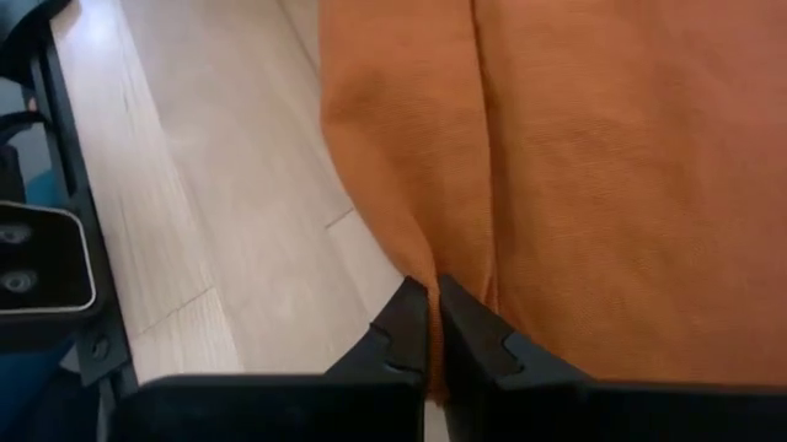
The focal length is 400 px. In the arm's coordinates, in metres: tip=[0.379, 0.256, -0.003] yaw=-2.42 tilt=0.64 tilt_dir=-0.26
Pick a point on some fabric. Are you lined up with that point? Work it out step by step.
Fabric: pixel (556, 129)
Spot straight below the gripper: (437, 290)
Gap right in the picture ≈ 0.034 m
Gap up in the picture ≈ 0.045 m
Picture right, in the arm's axes = (cos(yaw), sin(yaw)) = (cos(-2.42), sin(-2.42)) = (-0.751, -0.661)
Picture up, in the arm's axes = (-sin(yaw), cos(yaw)) = (0.661, -0.751)
Move = gap right · picture right + gap up · picture up = 0.034 · (-0.751, -0.661) + 0.045 · (0.661, -0.751) = (0.004, -0.056) m
New position = tip + move = (0.379, 0.256) + (0.004, -0.056) = (0.383, 0.200) m
Length of the move = √(0.004² + (-0.056)²) = 0.056 m
Lined up (within 0.02 m)? 0.056 ≥ 0.02, so no
